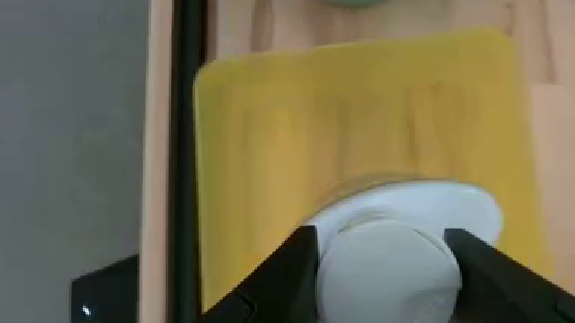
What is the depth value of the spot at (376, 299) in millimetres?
Depth: 89 mm.

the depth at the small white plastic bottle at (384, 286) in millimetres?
It's roughly 89 mm from the lens.

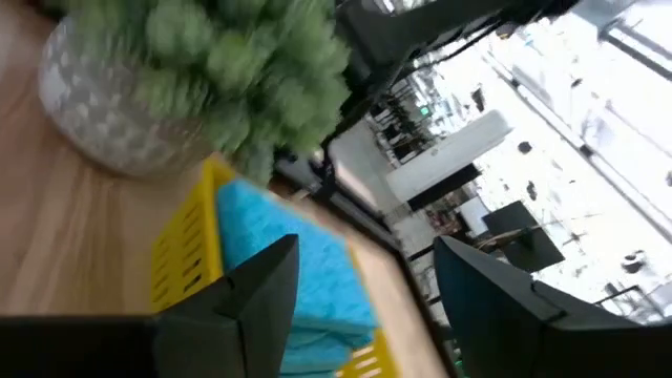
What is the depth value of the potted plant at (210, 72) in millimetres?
Depth: 129 mm.

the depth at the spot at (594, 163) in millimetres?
It's roughly 3553 mm from the lens.

